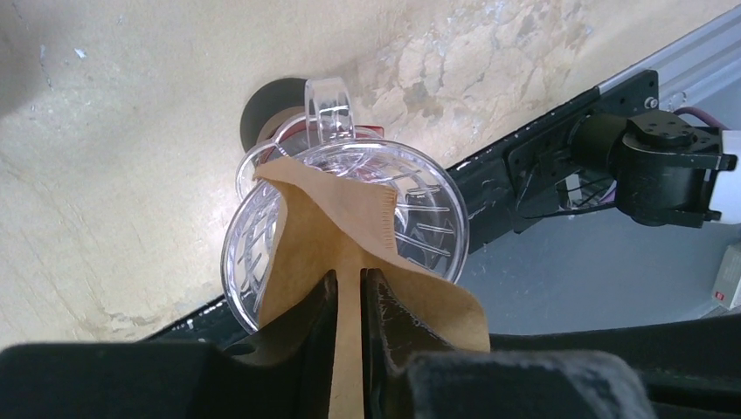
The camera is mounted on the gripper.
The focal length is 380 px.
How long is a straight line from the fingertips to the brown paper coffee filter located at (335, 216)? Looks like 3.4 centimeters.
